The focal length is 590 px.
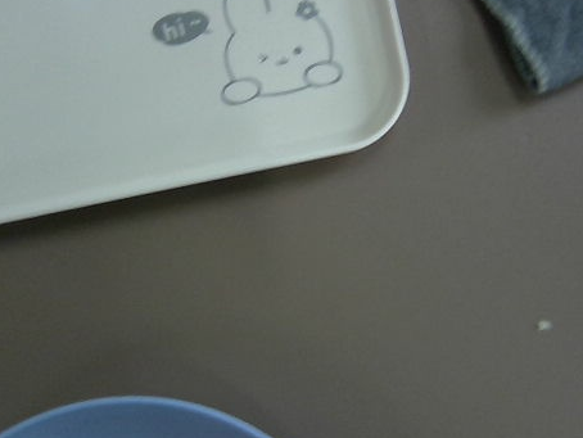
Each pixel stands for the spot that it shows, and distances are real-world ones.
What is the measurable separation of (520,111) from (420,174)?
0.194 ft

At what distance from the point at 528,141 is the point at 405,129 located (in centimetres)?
6.1

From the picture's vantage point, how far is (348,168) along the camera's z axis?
0.29m

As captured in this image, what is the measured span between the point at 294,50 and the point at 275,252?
101 millimetres

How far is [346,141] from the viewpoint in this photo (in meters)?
0.29

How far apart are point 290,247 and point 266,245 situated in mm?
12

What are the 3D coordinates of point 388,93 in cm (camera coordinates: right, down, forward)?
(4.8, -6.2, 29.0)

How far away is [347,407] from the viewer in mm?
286

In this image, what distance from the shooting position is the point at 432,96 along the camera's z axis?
0.967ft

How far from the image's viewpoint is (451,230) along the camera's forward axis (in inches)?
11.46

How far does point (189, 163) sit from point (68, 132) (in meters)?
0.06

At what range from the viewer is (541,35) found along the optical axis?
28.2 centimetres

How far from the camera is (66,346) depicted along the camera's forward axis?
11.28 inches

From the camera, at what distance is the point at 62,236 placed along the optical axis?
0.29 m

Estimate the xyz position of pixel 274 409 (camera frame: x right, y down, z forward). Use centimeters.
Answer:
(-0.8, 8.9, 28.6)

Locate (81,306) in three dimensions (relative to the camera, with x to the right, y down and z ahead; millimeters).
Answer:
(-101, 42, 288)

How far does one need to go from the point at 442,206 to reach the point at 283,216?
0.255ft

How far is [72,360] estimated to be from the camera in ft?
0.94
